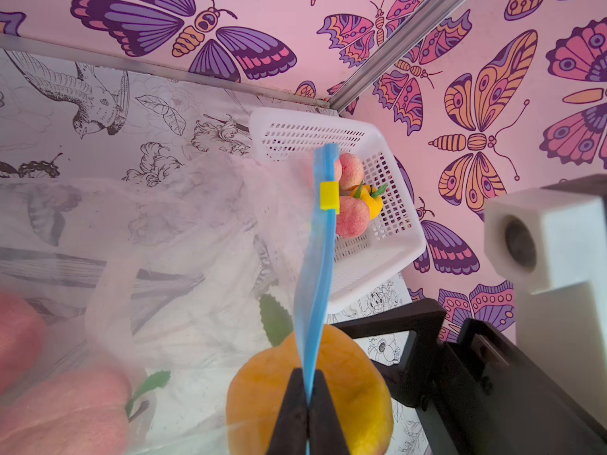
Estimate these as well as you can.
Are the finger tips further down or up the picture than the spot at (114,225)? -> down
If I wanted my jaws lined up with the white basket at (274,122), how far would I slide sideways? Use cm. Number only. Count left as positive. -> 4.7
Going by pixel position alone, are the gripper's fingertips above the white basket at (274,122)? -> no
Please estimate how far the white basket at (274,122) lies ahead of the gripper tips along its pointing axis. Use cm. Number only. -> 33.2
